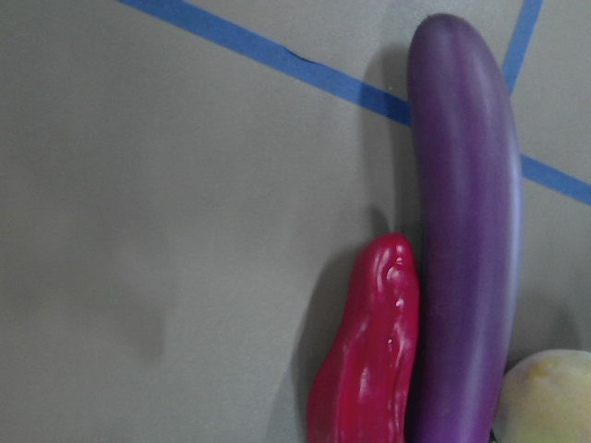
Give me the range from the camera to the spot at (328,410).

17.1 cm

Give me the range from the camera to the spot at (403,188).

19.3 cm

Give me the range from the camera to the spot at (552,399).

18.3 cm

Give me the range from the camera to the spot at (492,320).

17.1 cm

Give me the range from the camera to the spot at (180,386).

18.1 cm

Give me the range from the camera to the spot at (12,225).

15.9 cm

